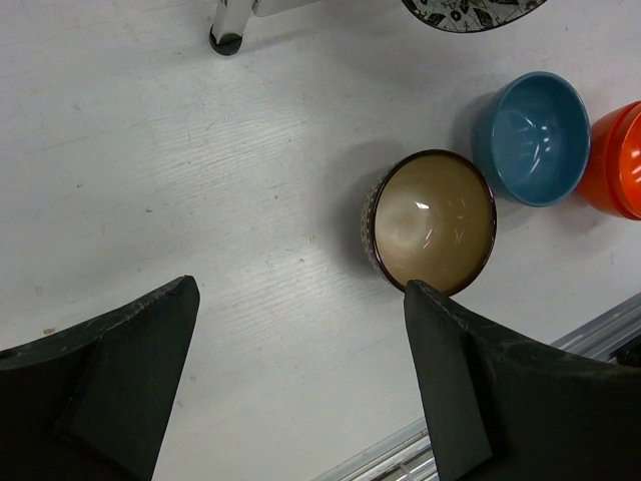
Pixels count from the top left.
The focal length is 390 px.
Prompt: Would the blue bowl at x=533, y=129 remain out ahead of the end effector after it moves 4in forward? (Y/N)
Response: Y

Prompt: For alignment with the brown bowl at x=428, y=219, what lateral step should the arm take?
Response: right by 10.5cm

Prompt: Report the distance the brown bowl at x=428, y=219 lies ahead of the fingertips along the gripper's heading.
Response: 15.3cm

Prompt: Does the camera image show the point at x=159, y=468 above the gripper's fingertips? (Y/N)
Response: N

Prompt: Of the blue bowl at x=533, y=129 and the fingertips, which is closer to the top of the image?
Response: the blue bowl at x=533, y=129

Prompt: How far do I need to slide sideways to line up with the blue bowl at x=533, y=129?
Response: right by 21.9cm

